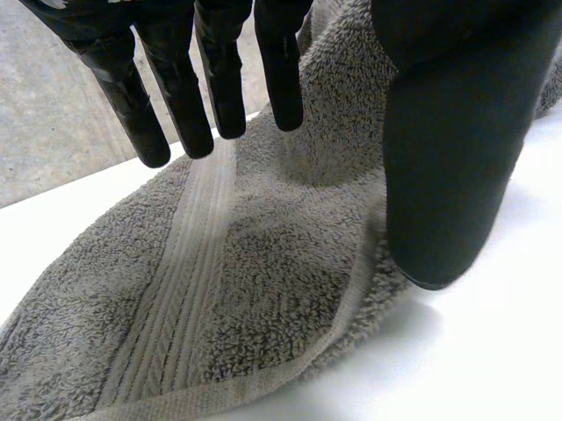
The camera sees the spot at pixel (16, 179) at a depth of 53 centimetres.
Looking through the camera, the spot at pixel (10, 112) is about 52 centimetres away.
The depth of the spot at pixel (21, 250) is 38 centimetres.
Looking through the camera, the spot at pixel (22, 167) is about 54 centimetres away.
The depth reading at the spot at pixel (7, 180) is 53 centimetres.
